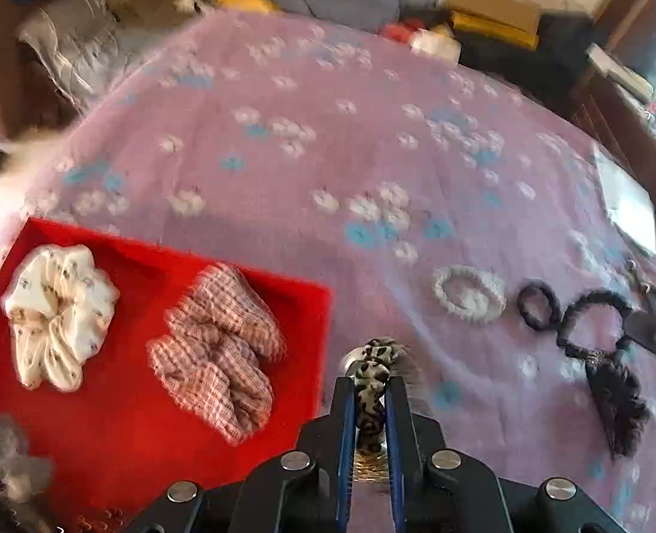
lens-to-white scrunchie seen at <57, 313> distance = 0.184 m
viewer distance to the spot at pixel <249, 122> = 0.355 m
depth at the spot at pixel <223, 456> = 0.190 m
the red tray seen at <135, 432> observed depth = 0.183 m
